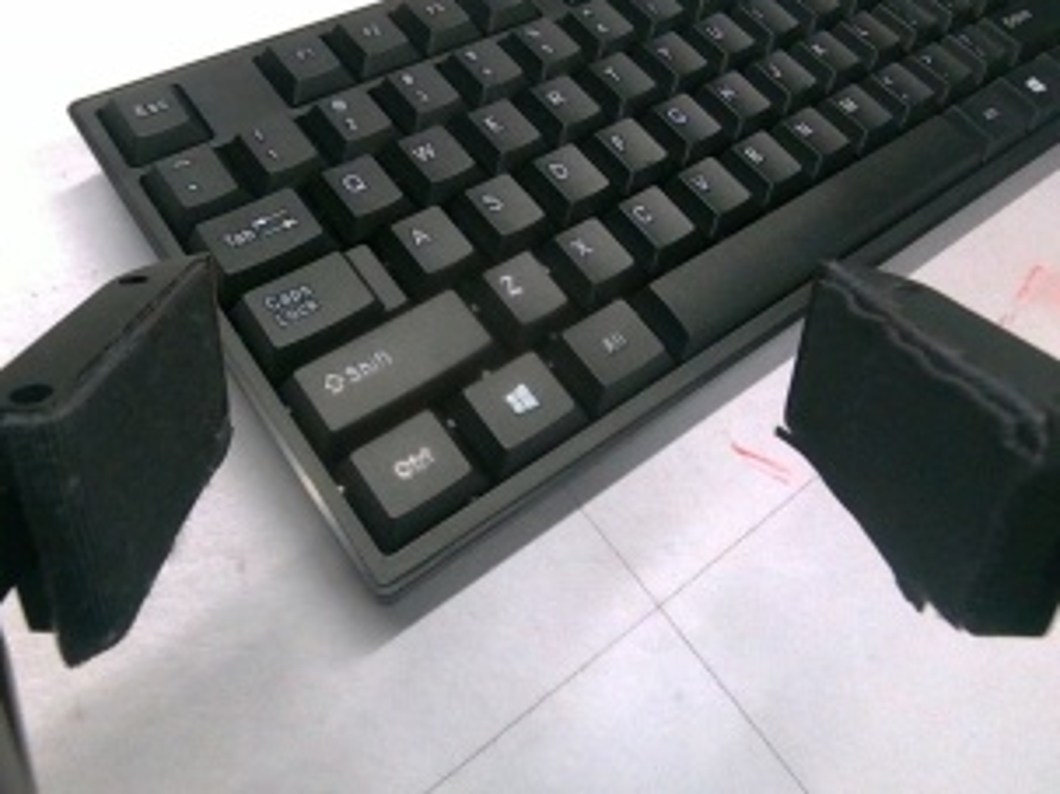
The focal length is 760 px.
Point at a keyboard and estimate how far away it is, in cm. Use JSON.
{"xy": [523, 183], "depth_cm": 17.2}
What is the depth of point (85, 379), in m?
0.07
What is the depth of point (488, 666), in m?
0.13
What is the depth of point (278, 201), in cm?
15.5
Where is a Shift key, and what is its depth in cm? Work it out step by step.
Location: (404, 365)
Edge pixels: (303, 421), (475, 320)
Apparent size = sqrt((475 - 303)^2 + (421 - 320)^2) = 199 px
Actual size: about 3.8 cm
Depth = focal length * actual size / apparent size = 760 * 3.8 / 199 = 14.5 cm
